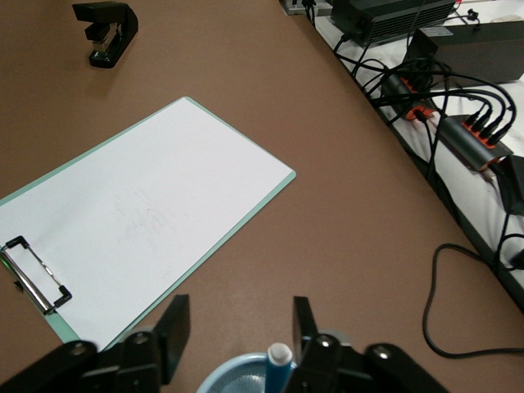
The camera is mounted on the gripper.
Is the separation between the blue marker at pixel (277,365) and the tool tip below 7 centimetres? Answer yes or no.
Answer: yes
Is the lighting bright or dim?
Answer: fairly dim
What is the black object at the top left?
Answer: a stapler
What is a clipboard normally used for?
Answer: holding paper for writing
